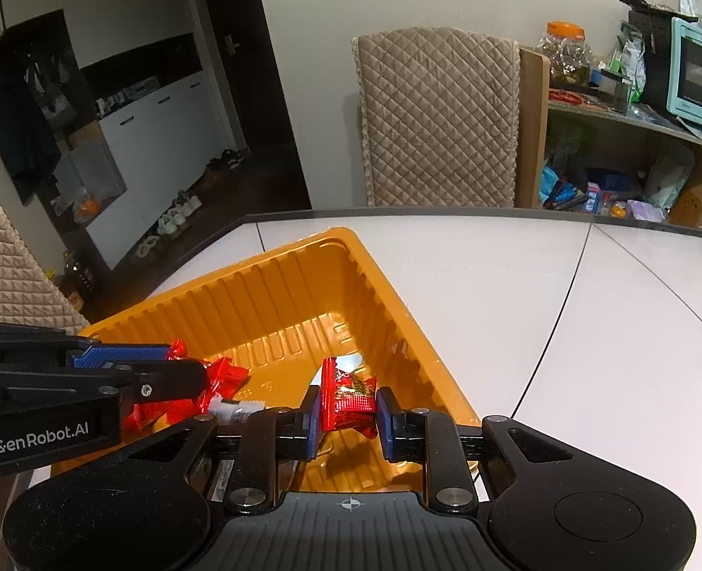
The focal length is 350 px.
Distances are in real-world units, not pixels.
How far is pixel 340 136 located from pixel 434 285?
1040 millimetres

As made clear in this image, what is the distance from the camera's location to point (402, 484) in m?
0.191

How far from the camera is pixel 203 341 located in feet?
0.946

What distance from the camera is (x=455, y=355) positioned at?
10.42 inches

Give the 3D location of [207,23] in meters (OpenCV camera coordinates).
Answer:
(-1.162, -2.183, 2.143)

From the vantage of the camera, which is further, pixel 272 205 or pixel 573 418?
pixel 272 205

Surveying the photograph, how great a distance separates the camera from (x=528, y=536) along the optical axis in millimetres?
40

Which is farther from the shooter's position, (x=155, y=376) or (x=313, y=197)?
(x=313, y=197)

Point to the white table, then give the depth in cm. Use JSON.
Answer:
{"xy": [563, 305], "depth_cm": 28.2}

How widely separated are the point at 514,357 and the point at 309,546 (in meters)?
0.251

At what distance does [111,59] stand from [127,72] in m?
0.185

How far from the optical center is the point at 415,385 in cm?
19.2

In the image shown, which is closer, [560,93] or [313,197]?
[560,93]

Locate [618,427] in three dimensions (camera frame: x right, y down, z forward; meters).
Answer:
(0.198, 0.100, 0.188)

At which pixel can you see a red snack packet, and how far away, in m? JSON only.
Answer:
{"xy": [346, 397], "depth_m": 0.133}

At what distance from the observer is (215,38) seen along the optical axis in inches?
89.26

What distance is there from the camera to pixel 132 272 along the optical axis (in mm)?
1859

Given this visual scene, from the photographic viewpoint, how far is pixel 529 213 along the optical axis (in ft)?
1.283

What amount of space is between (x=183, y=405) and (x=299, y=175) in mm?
2244
